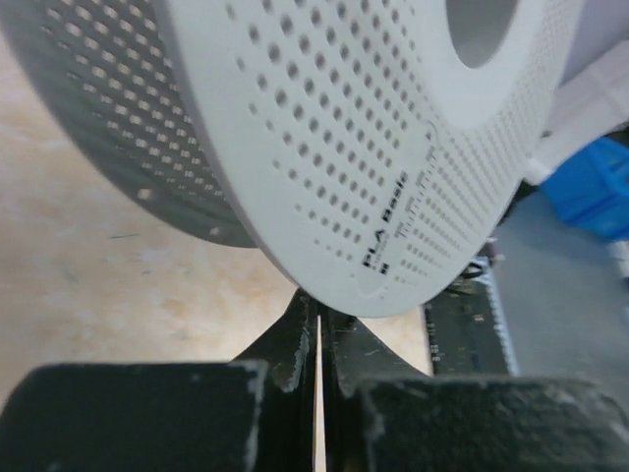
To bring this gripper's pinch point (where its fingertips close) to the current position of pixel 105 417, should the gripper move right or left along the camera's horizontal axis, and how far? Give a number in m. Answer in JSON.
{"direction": "left", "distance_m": 0.018}

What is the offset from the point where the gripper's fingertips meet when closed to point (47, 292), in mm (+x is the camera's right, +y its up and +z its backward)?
(-204, -23, -172)

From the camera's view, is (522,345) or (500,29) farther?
(522,345)

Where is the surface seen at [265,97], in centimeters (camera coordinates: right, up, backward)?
(-0.7, 2.1, -6.5)

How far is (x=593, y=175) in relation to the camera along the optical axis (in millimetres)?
731

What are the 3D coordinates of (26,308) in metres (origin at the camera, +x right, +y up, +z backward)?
(-0.210, -0.053, -0.309)

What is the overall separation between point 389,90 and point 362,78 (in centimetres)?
1.0

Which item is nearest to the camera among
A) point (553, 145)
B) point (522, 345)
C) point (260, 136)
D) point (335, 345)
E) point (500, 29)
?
point (260, 136)

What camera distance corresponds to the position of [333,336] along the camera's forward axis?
0.097 metres

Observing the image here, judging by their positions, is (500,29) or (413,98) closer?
(413,98)

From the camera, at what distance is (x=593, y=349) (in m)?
0.620

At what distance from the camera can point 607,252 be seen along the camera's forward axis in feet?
2.693

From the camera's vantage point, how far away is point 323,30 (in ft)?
0.227

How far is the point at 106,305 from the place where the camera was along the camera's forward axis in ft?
1.106

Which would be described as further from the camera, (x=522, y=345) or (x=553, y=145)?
(x=522, y=345)

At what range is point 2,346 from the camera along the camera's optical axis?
290 mm

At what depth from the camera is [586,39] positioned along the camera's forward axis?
38.8cm

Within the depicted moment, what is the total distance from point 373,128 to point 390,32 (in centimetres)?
1.8

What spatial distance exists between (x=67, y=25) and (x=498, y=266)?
2.038 feet

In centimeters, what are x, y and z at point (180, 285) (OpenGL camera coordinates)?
(-11.8, -4.4, -37.5)

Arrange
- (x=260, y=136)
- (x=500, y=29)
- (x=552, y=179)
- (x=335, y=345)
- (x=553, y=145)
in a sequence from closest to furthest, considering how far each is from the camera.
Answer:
(x=260, y=136) < (x=335, y=345) < (x=500, y=29) < (x=553, y=145) < (x=552, y=179)

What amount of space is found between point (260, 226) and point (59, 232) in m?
0.340

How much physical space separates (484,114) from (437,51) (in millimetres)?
41

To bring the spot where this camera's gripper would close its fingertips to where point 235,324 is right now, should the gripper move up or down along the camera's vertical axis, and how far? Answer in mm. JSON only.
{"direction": "down", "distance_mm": 60}

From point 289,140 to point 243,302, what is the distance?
0.338m

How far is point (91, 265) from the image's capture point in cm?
34.8

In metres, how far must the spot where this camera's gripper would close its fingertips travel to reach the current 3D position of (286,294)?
0.277
